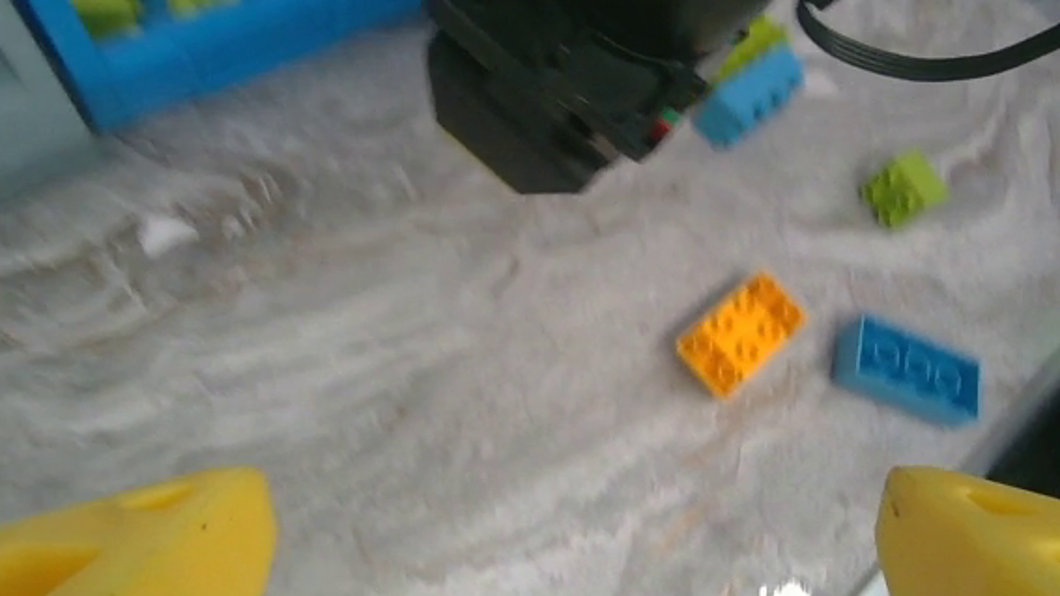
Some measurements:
Q: Express, in the camera's frame, the shift needed to bring the light blue brick at (750,96) to the location of the small green brick at (902,184): left/right, up/down, forward/back.
A: right 8.1 cm, down 4.6 cm and forward 0.2 cm
Q: Would a 9 cm gap between the fingers be wide enough for the small green brick at (902,184)? Yes or no?
A: yes
Q: With respect to the image's vertical axis, is the small green brick at (902,184) displaced down or up from the flat blue brick at (905,367)?
A: up
Q: Does the flat blue brick at (905,367) have a width larger than 6 cm? Yes or no?
A: no
Q: Is it left or right that the flat blue brick at (905,367) needs to move in order to be horizontally centred in the image?
A: left
